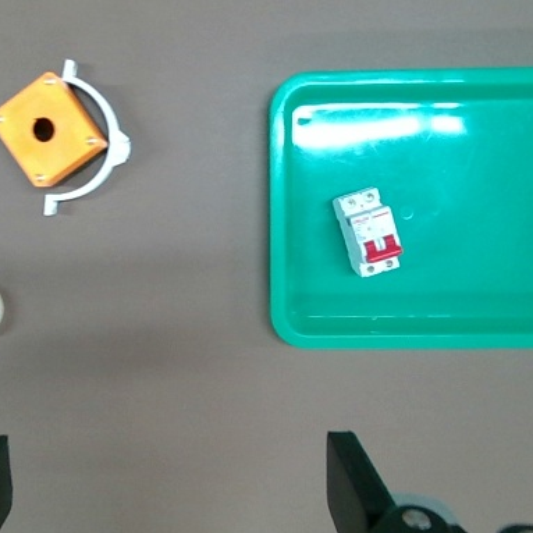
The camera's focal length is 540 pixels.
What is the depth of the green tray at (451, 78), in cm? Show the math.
True span ≈ 26.4 cm
Edge pixels: (452, 70), (452, 348)
Apparent span = 348 − 70 = 278 px
Distance = focal length × true span / apparent span = 540 × 26.4 / 278 = 51.3 cm
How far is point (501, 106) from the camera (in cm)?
51.5
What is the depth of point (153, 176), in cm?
54.2
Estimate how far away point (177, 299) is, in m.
0.555
